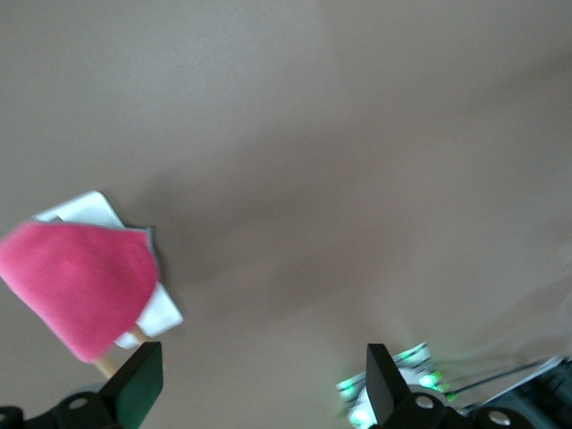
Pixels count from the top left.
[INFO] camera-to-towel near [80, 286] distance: 406mm
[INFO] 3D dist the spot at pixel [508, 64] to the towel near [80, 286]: 707mm
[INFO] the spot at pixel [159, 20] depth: 433mm
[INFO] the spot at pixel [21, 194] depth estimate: 458mm
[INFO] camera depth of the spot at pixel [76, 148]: 457mm
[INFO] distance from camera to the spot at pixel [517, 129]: 602mm
